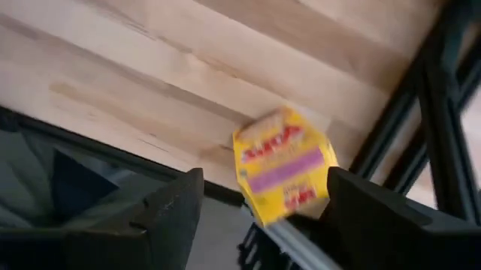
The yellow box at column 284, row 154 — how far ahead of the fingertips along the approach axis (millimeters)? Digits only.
76
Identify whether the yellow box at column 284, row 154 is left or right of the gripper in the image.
right
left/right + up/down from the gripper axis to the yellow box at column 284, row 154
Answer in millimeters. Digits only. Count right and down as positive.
21, 25
